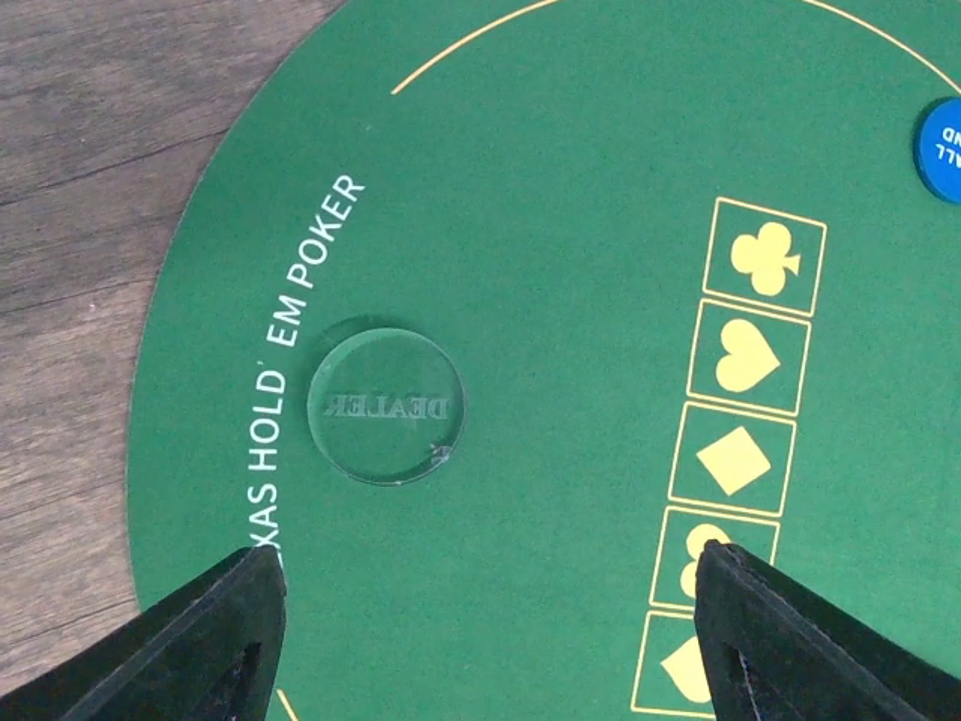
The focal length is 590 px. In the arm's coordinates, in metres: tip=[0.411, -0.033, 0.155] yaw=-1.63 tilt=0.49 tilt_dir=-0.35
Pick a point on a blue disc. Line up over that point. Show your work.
Blue disc: pixel (939, 135)
Where the gripper would land: (436, 467)
Error right in the picture ~ 0.237 m
Error up in the picture ~ 0.147 m
Picture right, in the arm's axes = (cos(yaw), sin(yaw)) = (cos(-1.63), sin(-1.63)) = (-0.059, -0.998)
Picture up, in the arm's axes = (-sin(yaw), cos(yaw)) = (0.998, -0.059)
Move = error right * picture right + error up * picture up = 0.237 * (-0.059, -0.998) + 0.147 * (0.998, -0.059) = (0.133, -0.245) m
Goal = tip + move = (0.411, -0.033) + (0.133, -0.245) = (0.544, -0.278) m
Length of the move = sqrt(0.133**2 + (-0.245)**2) = 0.279 m
Lined up to begin with (within 0.02 m)? 0.279 >= 0.02, so no
